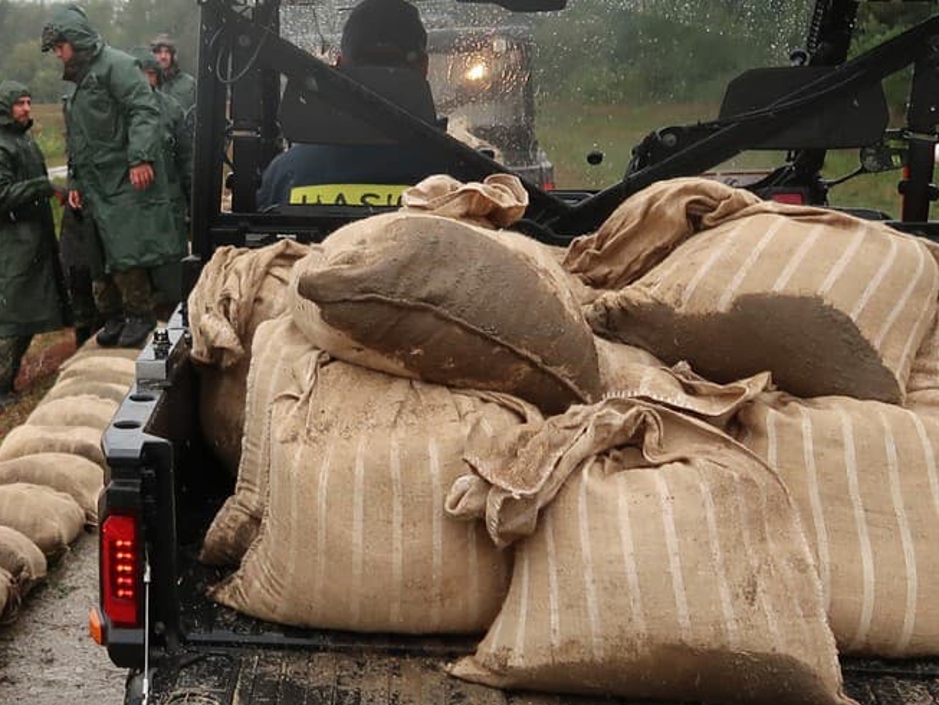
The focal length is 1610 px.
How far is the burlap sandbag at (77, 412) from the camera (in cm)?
646.1
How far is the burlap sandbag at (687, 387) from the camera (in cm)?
278.5
